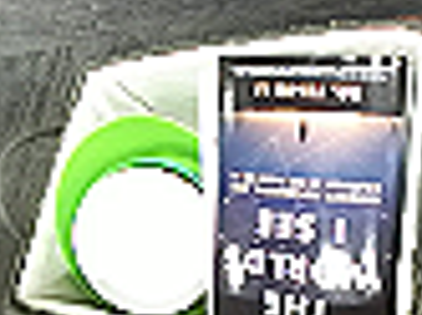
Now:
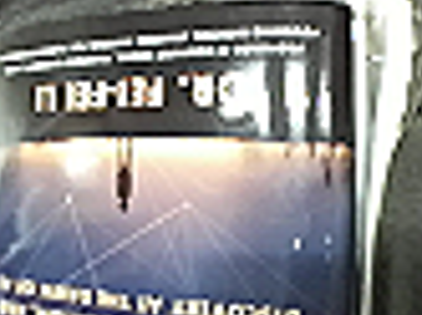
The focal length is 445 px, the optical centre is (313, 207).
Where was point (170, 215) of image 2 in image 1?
[325, 145]
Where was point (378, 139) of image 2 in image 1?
[414, 115]
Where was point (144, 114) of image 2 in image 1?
[314, 101]
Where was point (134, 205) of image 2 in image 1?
[308, 140]
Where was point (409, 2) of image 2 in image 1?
out of view
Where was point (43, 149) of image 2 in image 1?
[259, 113]
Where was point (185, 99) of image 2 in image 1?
[333, 95]
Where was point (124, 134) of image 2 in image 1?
[303, 109]
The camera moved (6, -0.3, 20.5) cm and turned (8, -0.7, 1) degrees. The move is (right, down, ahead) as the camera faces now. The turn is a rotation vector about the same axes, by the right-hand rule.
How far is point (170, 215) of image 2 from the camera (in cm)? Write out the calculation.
Match in image 1: (325, 145)
Lens distortion: small
Without the rotation = (325, 145) rotated by (-8, 0.7, -1) degrees = (330, 207)
Disparity in x = 330 - 170 = 160 px
Pixels from centre = 330 - 313 = 17 px
Depth = (focal length × move right - pixels from centre × move ahead) / disparity = (445 × 6 - 17 × 20.5) / 160 = (2670 - 348.5) / 160 = 2321.5 / 160 = 14.5 cm
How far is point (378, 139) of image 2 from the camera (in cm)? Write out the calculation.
Match in image 1: (414, 115)
Lens distortion: small
Without the rotation = (414, 115) rotated by (-8, 0.7, -1) degrees = (417, 176)
Disparity in x = 417 - 378 = 39 px
Pixels from centre = 417 - 313 = 104 px
Depth = (focal length × move right - pixels from centre × move ahead) / disparity = (445 × 6 - 104 × 20.5) / 39 = (2670 - 2132) / 39 = 538 / 39 = 13.8 cm
